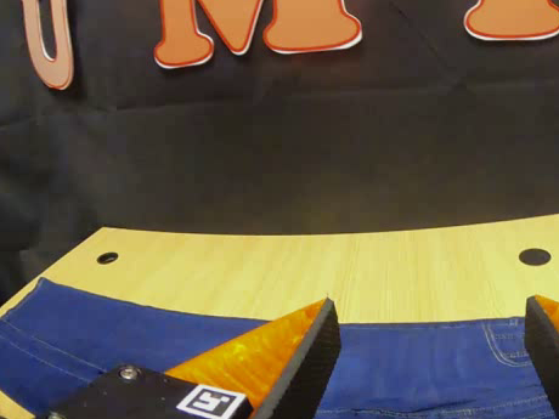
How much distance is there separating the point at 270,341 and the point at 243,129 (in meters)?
0.509

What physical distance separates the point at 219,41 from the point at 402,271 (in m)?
0.467

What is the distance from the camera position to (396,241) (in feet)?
2.099

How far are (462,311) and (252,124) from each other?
0.423 m

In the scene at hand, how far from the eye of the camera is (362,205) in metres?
0.632

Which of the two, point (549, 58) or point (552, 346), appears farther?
point (549, 58)

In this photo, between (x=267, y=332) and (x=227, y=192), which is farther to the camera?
(x=227, y=192)

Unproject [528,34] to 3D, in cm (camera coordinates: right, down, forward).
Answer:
(31.8, -26.0, 38.7)

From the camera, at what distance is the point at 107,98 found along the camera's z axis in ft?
2.101

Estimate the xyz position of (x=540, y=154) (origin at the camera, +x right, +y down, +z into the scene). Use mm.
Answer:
(394, -84, 493)

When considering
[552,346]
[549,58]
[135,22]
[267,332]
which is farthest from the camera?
[135,22]

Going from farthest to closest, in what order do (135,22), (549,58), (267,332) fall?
1. (135,22)
2. (549,58)
3. (267,332)

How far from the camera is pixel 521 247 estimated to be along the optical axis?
0.526m

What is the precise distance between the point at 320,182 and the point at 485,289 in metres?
0.313

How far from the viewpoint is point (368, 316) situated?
19.21 inches

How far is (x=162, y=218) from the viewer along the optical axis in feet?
2.547

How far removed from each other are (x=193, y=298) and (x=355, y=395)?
32.4 centimetres

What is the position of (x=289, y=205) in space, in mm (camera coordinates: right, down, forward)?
(17, -7, 671)

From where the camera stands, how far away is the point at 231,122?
0.595 meters

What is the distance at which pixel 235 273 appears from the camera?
0.653m

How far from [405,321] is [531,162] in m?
0.339

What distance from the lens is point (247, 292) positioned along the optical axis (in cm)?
60.1
